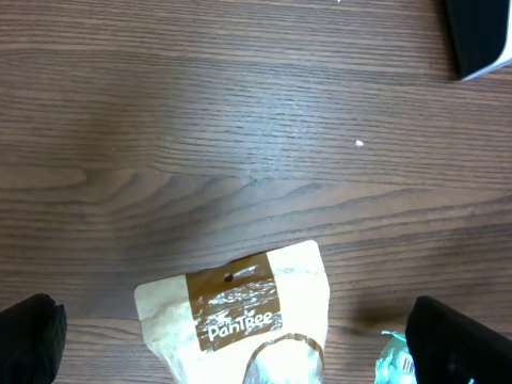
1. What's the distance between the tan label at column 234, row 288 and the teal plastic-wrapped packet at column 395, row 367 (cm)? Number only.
14.8
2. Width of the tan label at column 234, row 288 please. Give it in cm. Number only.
6.9
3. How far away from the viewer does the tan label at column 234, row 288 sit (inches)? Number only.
10.8
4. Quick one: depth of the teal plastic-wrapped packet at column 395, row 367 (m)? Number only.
0.281
